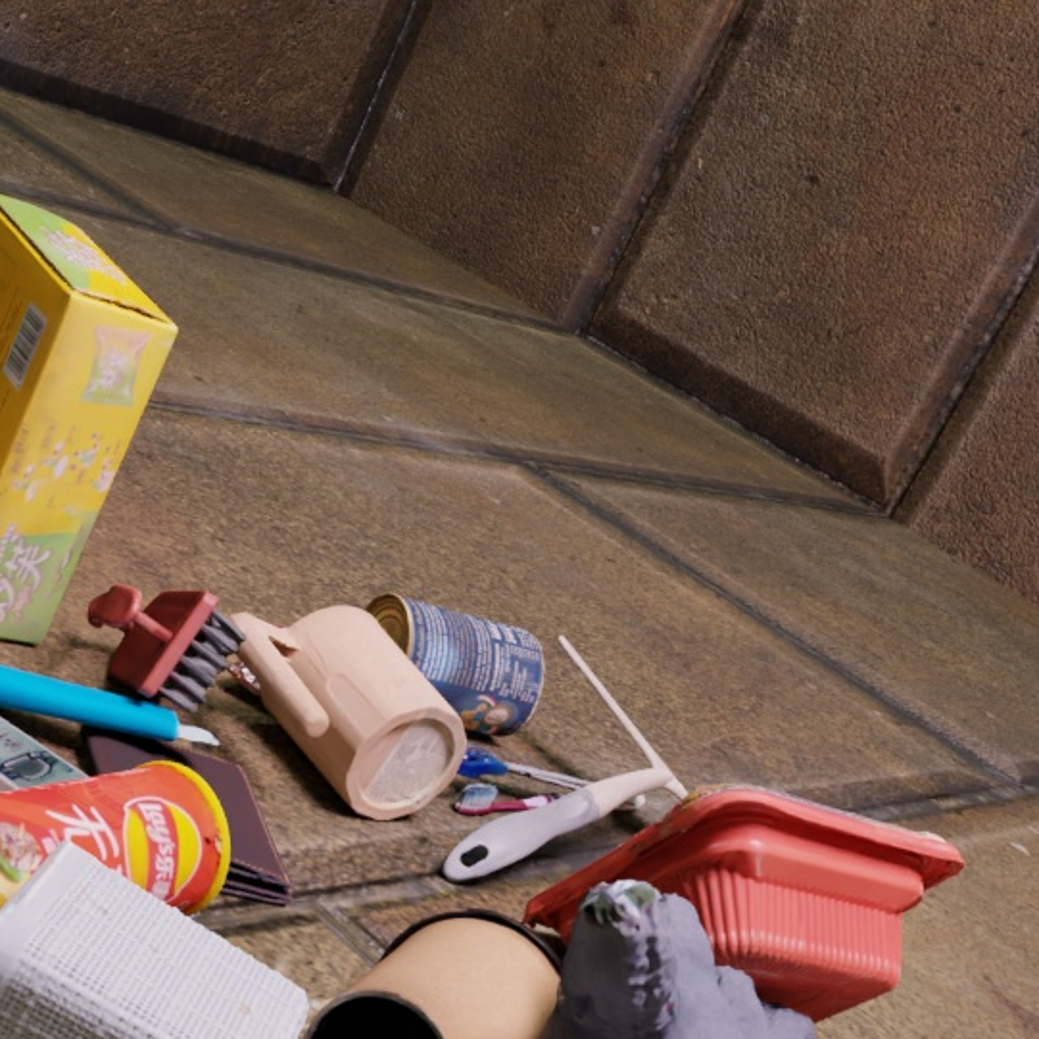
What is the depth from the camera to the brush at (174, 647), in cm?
97.3
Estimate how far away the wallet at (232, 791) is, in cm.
89.1
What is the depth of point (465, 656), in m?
1.115
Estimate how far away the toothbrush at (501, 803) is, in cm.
111.3
